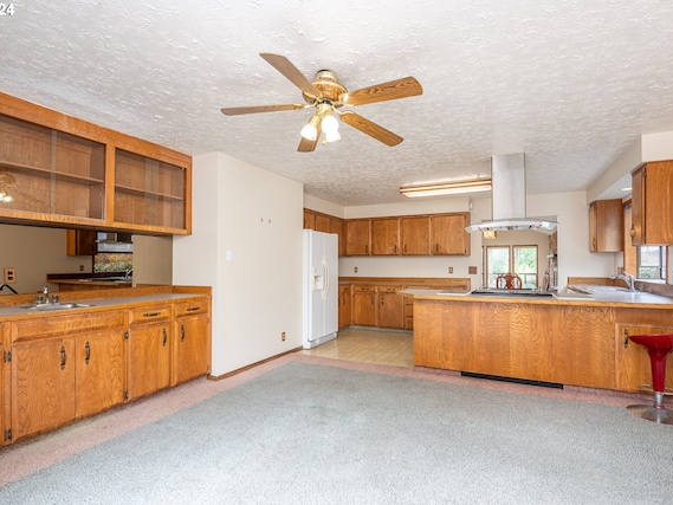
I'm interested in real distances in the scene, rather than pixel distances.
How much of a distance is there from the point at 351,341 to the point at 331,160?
9.67ft

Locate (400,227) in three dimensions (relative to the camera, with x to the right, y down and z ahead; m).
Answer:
(1.15, -0.45, 6.63)

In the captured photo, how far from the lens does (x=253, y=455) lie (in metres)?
2.28

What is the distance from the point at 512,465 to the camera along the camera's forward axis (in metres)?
2.16

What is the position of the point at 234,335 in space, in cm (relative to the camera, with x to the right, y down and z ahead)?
(-110, 90, 400)

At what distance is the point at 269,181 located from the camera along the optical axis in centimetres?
453

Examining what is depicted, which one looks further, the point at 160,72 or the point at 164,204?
the point at 164,204

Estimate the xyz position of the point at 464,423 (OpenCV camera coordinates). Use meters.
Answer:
(0.95, 1.28, 2.73)

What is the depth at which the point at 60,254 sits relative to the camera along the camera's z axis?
3296 millimetres

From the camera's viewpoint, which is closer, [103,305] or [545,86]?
[545,86]

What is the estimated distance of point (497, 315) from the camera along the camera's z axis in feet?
12.2

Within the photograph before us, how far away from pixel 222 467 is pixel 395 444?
1086 mm

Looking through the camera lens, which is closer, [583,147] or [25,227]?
[25,227]

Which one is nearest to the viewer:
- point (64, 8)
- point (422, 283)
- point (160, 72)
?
point (64, 8)

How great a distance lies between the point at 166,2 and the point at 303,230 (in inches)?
148

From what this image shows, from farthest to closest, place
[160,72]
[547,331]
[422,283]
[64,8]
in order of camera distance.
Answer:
[422,283] > [547,331] > [160,72] > [64,8]

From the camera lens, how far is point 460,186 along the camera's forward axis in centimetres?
496

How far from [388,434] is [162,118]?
293 centimetres

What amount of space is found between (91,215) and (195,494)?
7.77 ft

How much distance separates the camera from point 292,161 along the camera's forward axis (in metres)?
4.06

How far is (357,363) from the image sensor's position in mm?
4400

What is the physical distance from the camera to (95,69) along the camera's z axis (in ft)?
7.15

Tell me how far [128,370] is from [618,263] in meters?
6.05
